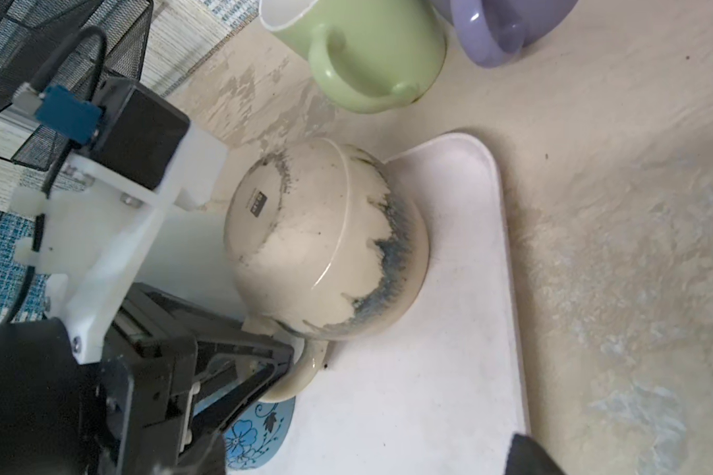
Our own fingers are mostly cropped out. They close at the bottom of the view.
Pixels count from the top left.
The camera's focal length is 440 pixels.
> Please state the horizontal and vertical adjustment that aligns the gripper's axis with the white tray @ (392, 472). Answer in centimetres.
1.2 to the right; 12.5 down
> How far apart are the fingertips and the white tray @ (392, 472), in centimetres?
15.3
